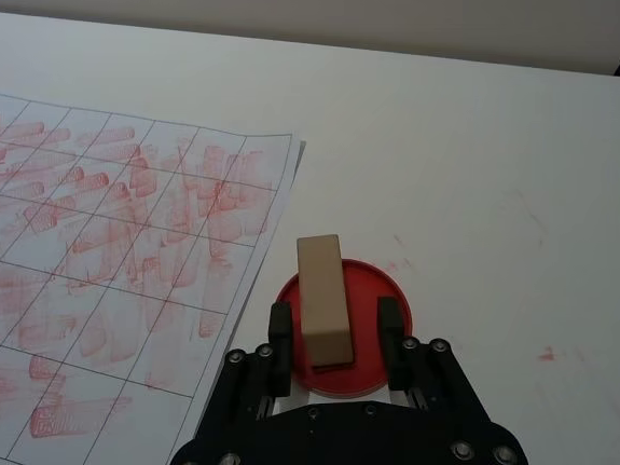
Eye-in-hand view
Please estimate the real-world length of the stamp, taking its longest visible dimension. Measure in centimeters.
5.2
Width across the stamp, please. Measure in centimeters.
1.8
